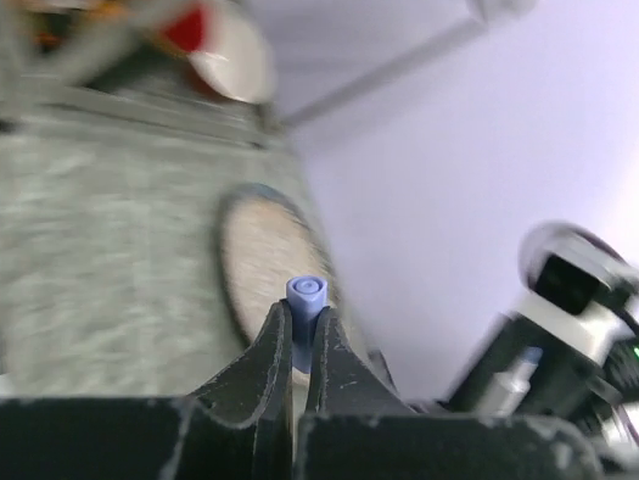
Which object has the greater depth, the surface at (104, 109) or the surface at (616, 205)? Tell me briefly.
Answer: The surface at (616, 205) is deeper.
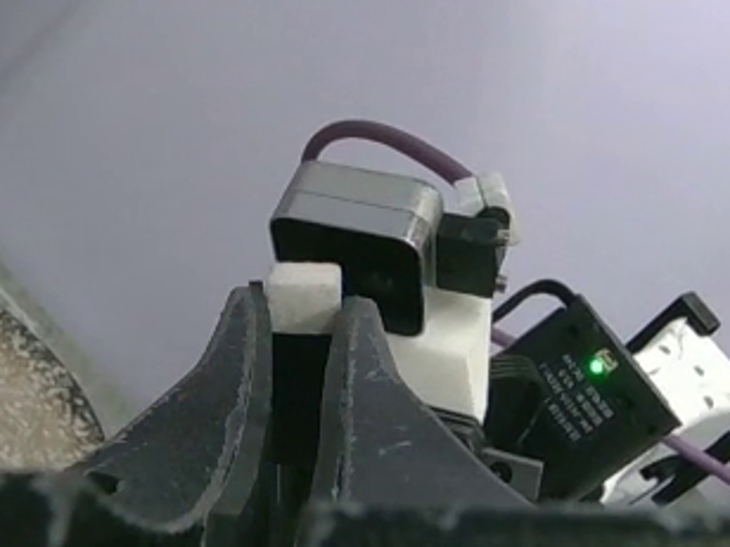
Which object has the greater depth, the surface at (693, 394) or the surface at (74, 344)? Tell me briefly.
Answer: The surface at (74, 344) is deeper.
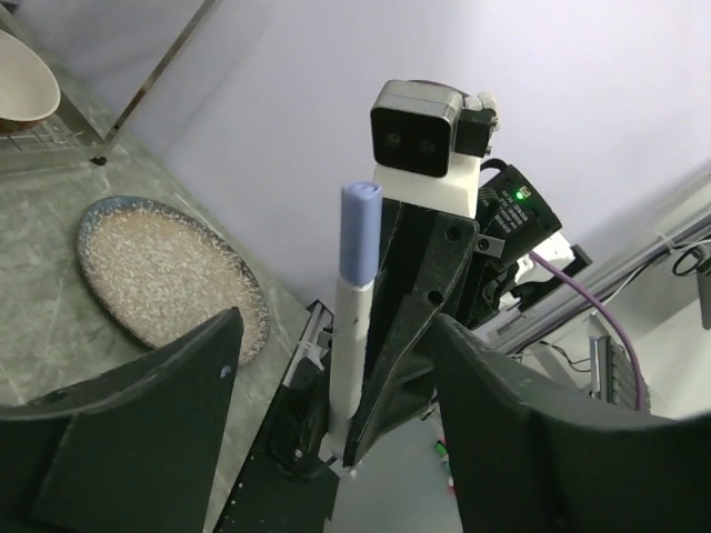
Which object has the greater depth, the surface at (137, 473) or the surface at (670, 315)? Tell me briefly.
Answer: The surface at (670, 315) is deeper.
